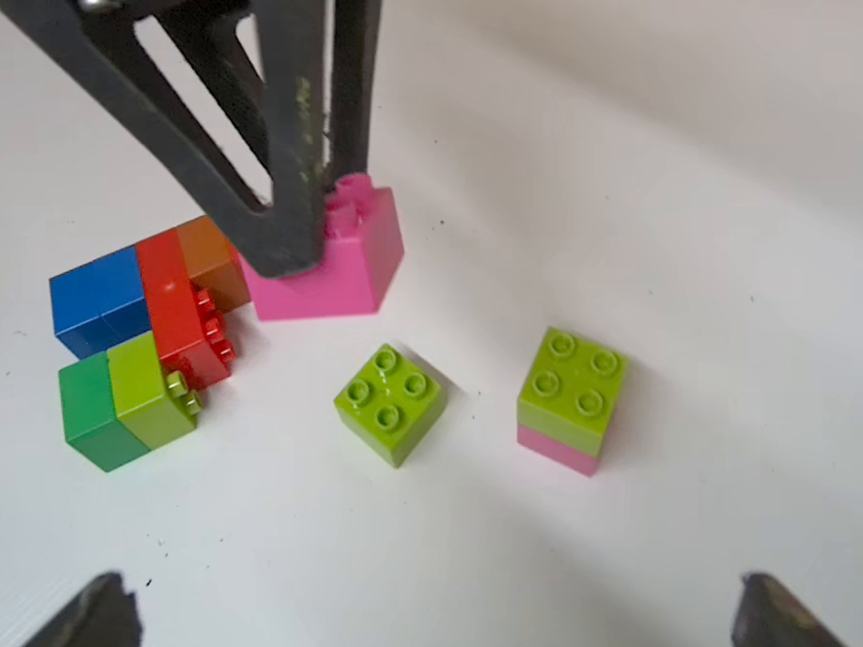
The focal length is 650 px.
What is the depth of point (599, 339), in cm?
28.7
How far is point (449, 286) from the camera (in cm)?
30.9
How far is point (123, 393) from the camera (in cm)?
26.0
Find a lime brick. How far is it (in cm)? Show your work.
Location: (389, 403)
Endpoints: (358, 373), (425, 433)
Size in the image = sqrt((425 - 358)^2 + (433 - 373)^2) = 90 px
Physical size ≈ 3.4 cm
Depth = focal length * physical size / size in the image = 650 * 3.4 / 90 = 24.6 cm
